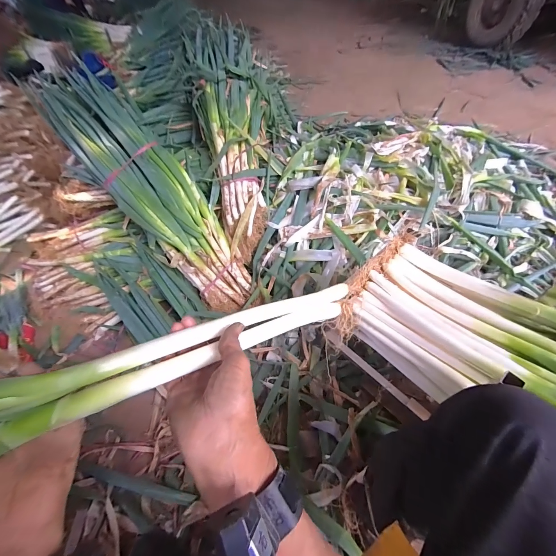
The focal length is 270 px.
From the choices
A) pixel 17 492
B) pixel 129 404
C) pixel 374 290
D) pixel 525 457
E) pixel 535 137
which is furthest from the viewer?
pixel 535 137

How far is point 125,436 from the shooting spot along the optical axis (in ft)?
2.694

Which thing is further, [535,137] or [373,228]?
[535,137]

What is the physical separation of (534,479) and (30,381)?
1.629 ft

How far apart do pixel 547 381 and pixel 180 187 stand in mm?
1043

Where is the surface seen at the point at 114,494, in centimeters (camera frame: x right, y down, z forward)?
(-41.6, 55.1, 69.1)

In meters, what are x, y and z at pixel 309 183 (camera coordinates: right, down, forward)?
(0.125, -0.371, 1.069)

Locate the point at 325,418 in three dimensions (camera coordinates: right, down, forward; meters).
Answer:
(0.127, 0.378, 0.731)

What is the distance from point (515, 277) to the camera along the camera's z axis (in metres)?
0.941

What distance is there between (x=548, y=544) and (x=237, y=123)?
4.071 feet

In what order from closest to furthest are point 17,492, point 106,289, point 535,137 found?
1. point 17,492
2. point 106,289
3. point 535,137

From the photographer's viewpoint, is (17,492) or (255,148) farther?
(255,148)

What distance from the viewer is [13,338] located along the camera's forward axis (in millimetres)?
983

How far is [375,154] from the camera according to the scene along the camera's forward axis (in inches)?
41.99

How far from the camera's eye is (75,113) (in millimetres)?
914

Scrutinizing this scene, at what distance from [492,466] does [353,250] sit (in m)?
0.716

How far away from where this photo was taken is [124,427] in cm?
82.8

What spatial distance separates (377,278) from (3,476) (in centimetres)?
65.6

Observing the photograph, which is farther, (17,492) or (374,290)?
(374,290)

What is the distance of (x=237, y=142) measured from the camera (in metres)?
1.033

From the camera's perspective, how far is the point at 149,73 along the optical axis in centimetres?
211.2

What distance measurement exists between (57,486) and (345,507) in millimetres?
586

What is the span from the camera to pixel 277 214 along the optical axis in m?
1.074
